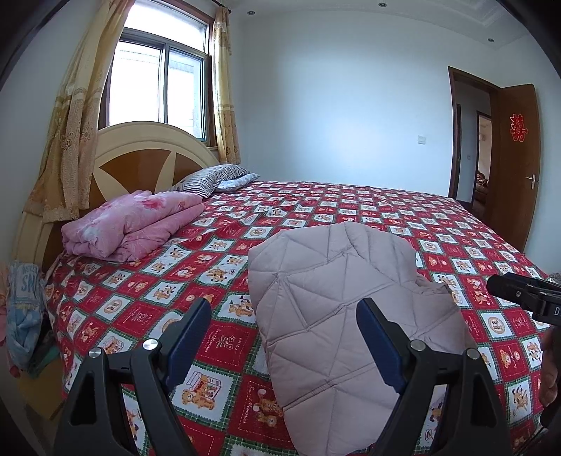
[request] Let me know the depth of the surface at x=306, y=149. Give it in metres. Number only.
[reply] 2.255
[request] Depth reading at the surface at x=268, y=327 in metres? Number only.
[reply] 0.258
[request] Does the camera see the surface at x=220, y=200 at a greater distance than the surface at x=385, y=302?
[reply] yes
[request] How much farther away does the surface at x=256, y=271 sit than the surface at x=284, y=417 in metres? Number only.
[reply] 0.151
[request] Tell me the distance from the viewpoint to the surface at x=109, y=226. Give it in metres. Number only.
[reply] 0.500
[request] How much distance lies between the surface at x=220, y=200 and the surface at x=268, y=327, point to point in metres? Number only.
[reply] 1.035
